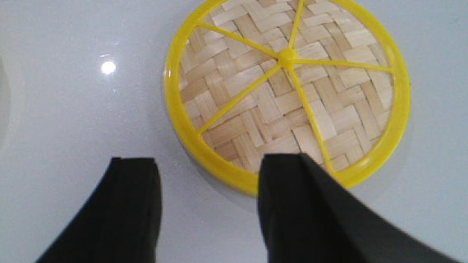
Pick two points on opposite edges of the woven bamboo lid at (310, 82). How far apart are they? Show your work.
Real span ≈ 21.8 cm
Edges: (165, 94), (406, 75)
Span in pixels = sqrt((406 - 165)^2 + (94 - 75)^2) = 242 px
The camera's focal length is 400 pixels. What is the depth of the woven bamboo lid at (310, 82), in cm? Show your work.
Distance = focal length * real span / span in pixels = 400 * 21.8 / 242 = 36.0 cm
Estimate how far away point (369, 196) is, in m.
0.340
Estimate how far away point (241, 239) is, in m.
0.326
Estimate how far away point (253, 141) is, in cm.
33.5
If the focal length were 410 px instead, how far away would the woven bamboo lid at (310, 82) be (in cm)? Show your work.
Distance = focal length * real span / span in pixels = 410 * 21.8 / 242 = 36.9 cm
